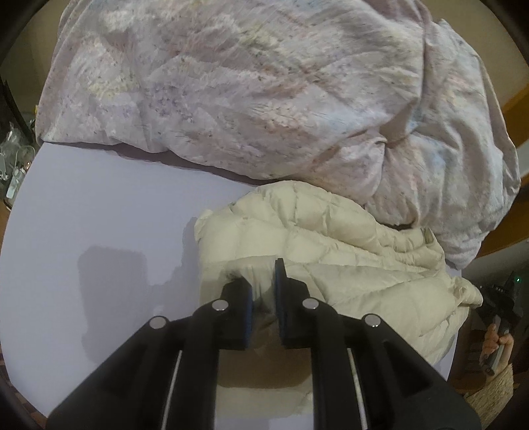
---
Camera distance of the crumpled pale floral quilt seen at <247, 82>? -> Around 15 cm.
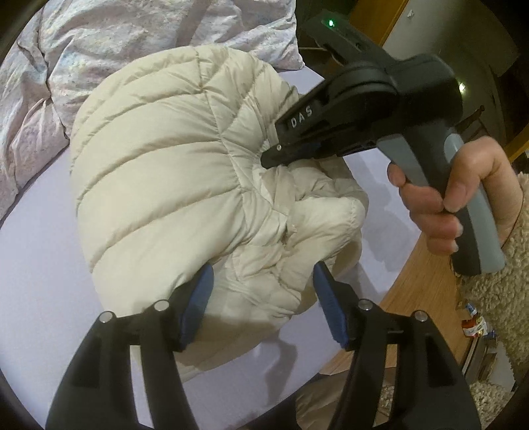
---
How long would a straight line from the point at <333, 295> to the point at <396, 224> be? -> Around 27 cm.
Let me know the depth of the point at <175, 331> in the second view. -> Around 6 cm.
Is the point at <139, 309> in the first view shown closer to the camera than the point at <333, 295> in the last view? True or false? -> False.
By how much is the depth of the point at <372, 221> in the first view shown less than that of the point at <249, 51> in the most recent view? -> 5 cm.
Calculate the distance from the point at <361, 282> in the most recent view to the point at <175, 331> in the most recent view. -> Around 24 cm.
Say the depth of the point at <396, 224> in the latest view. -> Around 29 cm.
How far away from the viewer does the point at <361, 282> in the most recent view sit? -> Around 23 cm.
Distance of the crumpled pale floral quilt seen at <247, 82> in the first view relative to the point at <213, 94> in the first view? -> Around 3 cm.
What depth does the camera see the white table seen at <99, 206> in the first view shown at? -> Around 18 cm.
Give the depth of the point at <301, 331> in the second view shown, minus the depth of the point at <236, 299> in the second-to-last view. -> 10 cm.
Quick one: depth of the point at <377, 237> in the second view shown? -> Around 27 cm.
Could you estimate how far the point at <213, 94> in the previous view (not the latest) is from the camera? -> Around 16 cm.
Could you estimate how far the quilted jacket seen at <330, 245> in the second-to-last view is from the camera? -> Around 22 cm.
